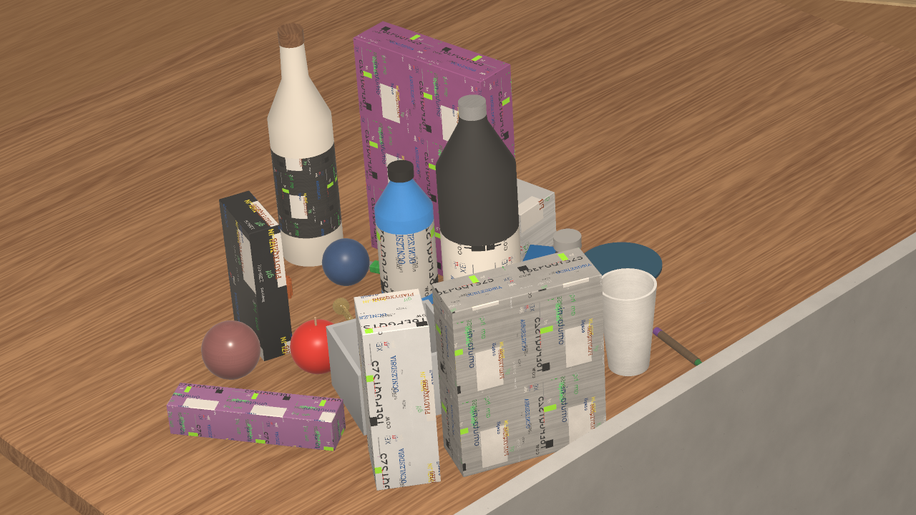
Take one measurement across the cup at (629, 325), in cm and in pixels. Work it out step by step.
True size ≈ 11.9 cm
Edges: (629, 268), (629, 375)
Size in the image = 375 - 268 = 107 px
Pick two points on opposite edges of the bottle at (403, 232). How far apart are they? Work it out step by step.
True size ≈ 6.8 cm
Edges: (376, 235), (434, 230)
Size in the image = √((434 - 376)² + (235 - 230)²) = 58 px
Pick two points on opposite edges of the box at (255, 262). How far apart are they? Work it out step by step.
True size ≈ 19.4 cm
Edges: (246, 191), (268, 360)
Size in the image = √((268 - 246)² + (360 - 191)²) = 170 px
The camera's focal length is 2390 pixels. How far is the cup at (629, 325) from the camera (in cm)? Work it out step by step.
Depth = focal length × true size / size in the image = 2390 × 11.9 / 107 = 265.8 cm
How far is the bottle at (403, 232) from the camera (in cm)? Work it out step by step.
Depth = focal length × true size / size in the image = 2390 × 6.8 / 58 = 280.2 cm
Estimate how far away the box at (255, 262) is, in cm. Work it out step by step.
Depth = focal length × true size / size in the image = 2390 × 19.4 / 170 = 272.7 cm
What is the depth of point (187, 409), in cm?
258.1
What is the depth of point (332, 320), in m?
2.780
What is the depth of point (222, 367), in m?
2.651
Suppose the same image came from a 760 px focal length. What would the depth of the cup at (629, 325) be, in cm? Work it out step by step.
Depth = focal length × true size / size in the image = 760 × 11.9 / 107 = 84.5 cm
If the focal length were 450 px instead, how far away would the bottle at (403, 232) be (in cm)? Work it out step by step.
Depth = focal length × true size / size in the image = 450 × 6.8 / 58 = 52.8 cm
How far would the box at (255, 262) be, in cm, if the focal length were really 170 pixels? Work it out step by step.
Depth = focal length × true size / size in the image = 170 × 19.4 / 170 = 19.4 cm
